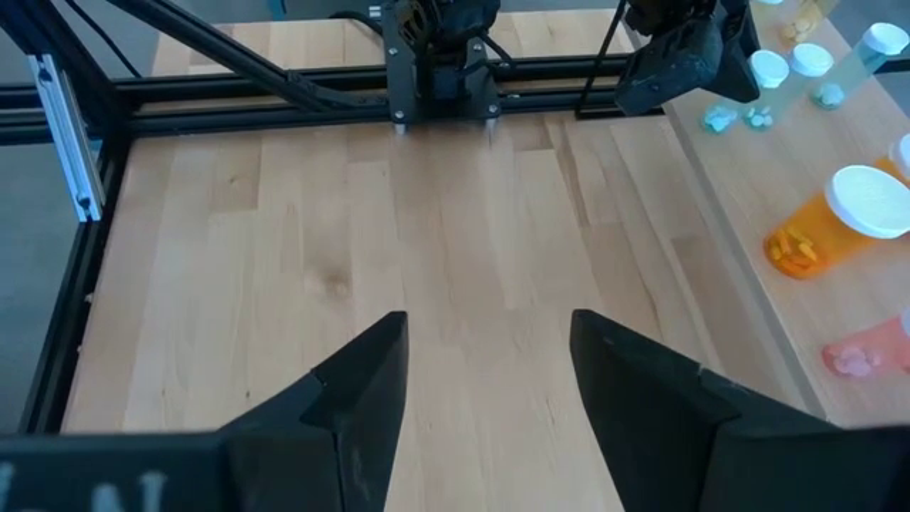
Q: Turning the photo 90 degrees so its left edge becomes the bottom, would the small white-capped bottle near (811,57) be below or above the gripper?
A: Above
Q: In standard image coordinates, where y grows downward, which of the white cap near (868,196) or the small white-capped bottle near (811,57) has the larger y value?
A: The white cap
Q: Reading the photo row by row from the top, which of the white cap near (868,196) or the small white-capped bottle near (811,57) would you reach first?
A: The small white-capped bottle
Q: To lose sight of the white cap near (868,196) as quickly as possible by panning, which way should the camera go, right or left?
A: Left
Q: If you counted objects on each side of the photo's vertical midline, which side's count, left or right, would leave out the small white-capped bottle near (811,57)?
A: Left
